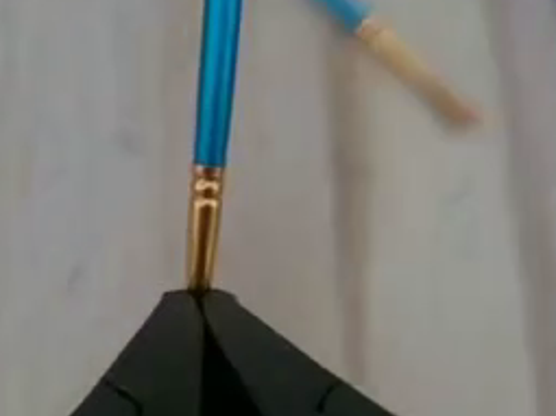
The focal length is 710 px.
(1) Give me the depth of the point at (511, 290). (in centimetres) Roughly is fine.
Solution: 21
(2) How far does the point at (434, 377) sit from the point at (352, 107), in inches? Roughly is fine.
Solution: 3
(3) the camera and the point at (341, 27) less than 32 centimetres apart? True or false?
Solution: True
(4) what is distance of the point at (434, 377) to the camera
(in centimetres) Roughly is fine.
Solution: 20
